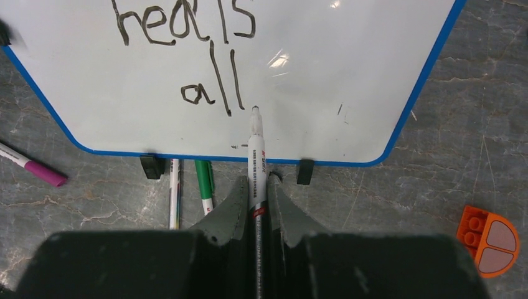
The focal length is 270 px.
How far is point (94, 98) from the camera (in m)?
0.21
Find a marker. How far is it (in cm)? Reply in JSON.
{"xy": [45, 174], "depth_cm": 28.0}
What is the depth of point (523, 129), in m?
0.28
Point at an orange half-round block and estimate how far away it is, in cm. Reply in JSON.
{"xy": [486, 233], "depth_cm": 25.6}
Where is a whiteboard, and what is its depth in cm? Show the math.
Position in the image: (144, 91)
Endpoints: (28, 82), (424, 82)
Apparent size = 424 − 28 = 396 px
Actual size ≈ 29.7 cm
Depth = focal length × actual size ÷ apparent size = 270 × 29.7 ÷ 396 = 20.2 cm
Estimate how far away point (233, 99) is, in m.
0.21
